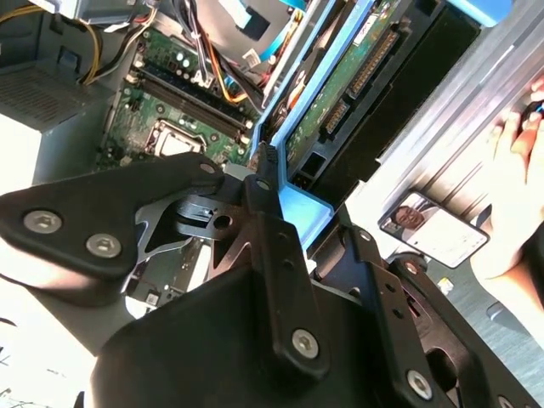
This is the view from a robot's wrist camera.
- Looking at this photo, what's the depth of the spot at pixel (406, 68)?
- ~4.3 inches
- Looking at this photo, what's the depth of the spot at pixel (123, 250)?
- ~2.7 inches
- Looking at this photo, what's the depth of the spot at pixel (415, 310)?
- ~4.1 inches
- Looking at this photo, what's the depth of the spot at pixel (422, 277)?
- ~4.4 inches
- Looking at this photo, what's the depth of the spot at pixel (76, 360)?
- ~2.4 inches
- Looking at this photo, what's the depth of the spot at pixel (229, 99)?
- ~14.9 inches
